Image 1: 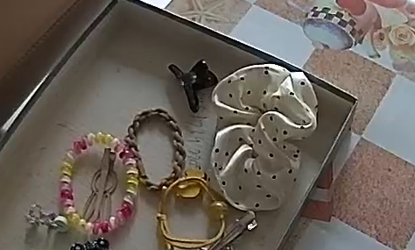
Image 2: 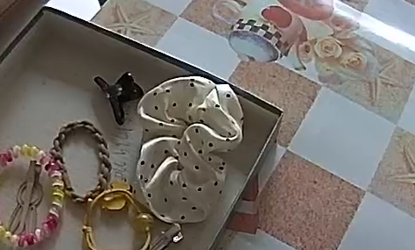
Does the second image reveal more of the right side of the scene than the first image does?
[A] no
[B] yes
[B]
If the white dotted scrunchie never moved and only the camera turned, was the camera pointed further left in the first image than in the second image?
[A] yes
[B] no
[A]
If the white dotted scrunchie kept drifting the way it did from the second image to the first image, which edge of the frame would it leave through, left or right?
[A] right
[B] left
[A]
